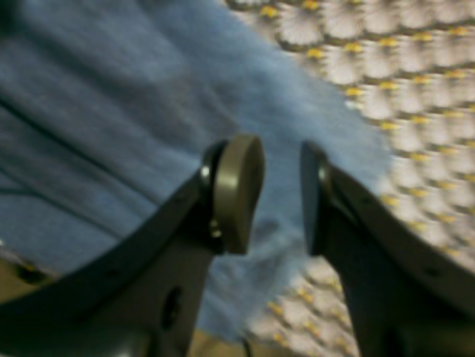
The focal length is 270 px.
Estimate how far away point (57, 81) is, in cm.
12.9
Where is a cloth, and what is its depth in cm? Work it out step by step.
Position in the image: (107, 85)
Endpoints: (54, 269), (237, 20)
Apparent size = √((237 - 54)² + (269 - 20)²) = 309 px
Actual size ≈ 16.6 cm
Depth = focal length × actual size / apparent size = 270 × 16.6 / 309 = 14.5 cm
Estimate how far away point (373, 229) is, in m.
0.068
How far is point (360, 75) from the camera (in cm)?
17.7
